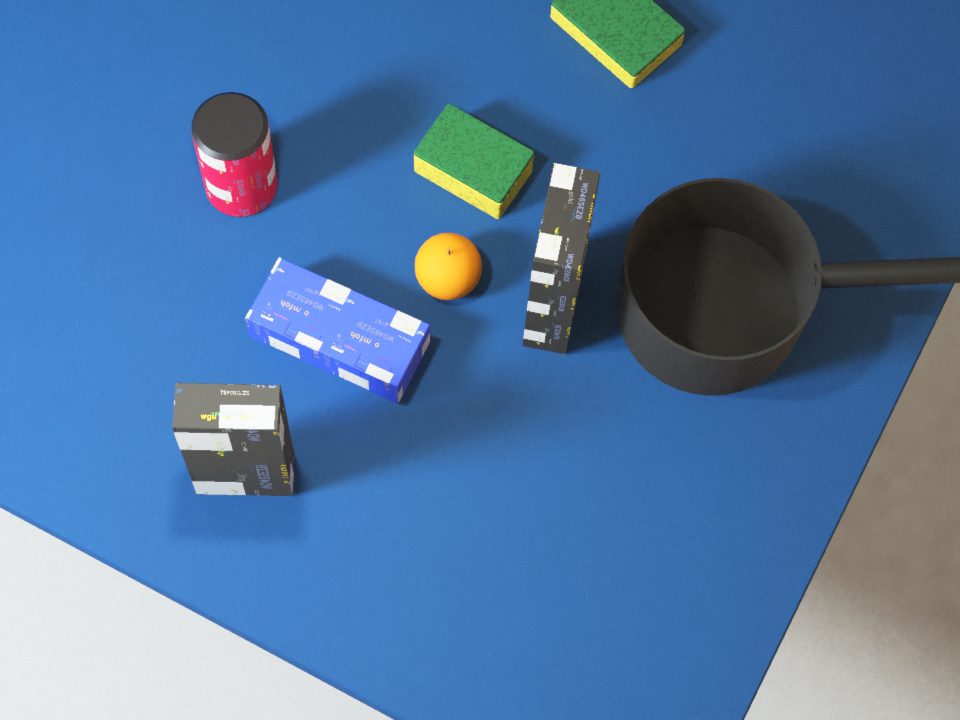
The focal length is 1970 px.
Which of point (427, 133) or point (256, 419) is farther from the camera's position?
point (427, 133)

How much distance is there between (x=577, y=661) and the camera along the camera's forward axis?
1659mm

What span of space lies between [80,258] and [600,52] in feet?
1.69

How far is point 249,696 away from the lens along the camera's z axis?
2.30 meters

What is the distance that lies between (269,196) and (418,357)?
206 mm

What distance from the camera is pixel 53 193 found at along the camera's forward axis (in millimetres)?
1801

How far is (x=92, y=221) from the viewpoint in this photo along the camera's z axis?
179.2 cm

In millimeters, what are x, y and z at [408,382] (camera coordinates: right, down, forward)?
(-63, 20, 1739)

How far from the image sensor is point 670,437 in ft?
5.68

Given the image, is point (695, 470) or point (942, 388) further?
point (942, 388)

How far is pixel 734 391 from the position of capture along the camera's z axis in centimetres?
174.4

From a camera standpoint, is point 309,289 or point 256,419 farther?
point 309,289

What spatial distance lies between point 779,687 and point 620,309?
2.472ft

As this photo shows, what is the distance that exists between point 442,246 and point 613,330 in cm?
17.2

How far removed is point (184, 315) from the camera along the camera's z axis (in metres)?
1.76

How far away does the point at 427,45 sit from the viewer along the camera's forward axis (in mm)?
1865

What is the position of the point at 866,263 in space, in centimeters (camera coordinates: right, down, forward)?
(33.0, -8.2, 168.6)
